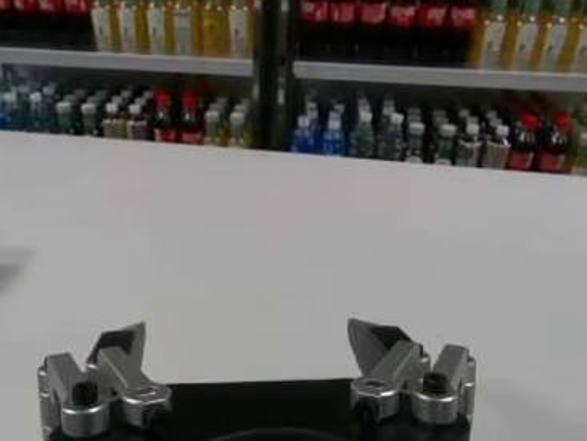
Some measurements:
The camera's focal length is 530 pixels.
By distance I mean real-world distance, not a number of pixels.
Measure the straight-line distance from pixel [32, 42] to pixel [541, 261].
A string stretched from pixel [32, 42] to pixel [541, 261] would measure 141.3 centimetres.
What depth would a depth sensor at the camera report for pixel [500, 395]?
Looking through the camera, pixel [500, 395] is about 33.4 centimetres away.
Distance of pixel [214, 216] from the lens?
In camera coordinates, pixel [214, 216] has a depth of 51.5 centimetres.
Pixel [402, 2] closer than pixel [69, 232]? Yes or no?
No.
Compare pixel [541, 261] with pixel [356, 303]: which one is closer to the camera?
Of the two, pixel [541, 261] and pixel [356, 303], the one nearest the camera is pixel [356, 303].
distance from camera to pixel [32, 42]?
From the lens, pixel [32, 42] is about 141.9 centimetres away.
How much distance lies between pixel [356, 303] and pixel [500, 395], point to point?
In the real scene, pixel [356, 303] and pixel [500, 395] are separated by 11.9 centimetres, point to point.
